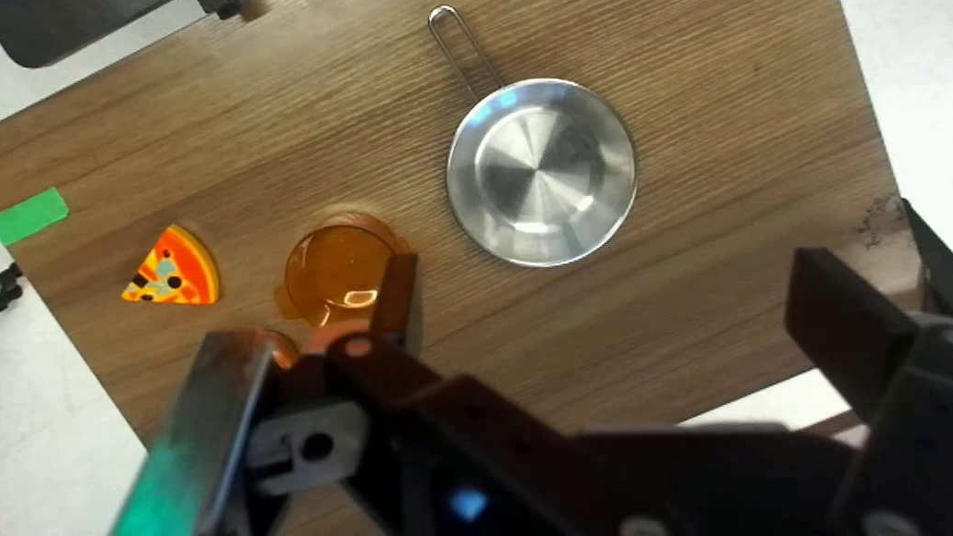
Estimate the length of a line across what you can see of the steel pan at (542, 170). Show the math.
Actual size: about 12.1 cm
Edge pixels: (452, 141), (622, 122)
Size in pixels = sqrt((622 - 452)^2 + (141 - 122)^2) = 171 px
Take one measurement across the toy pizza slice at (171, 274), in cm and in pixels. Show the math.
Actual size: about 5.9 cm
Edge pixels: (170, 303), (174, 225)
Size in pixels = sqrt((174 - 170)^2 + (303 - 225)^2) = 78 px
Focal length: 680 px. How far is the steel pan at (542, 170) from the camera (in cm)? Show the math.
Depth = focal length * actual size / size in pixels = 680 * 12.1 / 171 = 48.1 cm
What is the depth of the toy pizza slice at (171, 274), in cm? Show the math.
Depth = focal length * actual size / size in pixels = 680 * 5.9 / 78 = 51.4 cm
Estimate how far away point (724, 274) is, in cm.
53.1
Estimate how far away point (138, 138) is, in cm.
48.8
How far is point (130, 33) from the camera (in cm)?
110.5
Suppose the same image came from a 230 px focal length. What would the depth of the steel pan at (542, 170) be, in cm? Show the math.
Depth = focal length * actual size / size in pixels = 230 * 12.1 / 171 = 16.3 cm
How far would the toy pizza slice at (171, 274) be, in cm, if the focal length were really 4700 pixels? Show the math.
Depth = focal length * actual size / size in pixels = 4700 * 5.9 / 78 = 355.5 cm
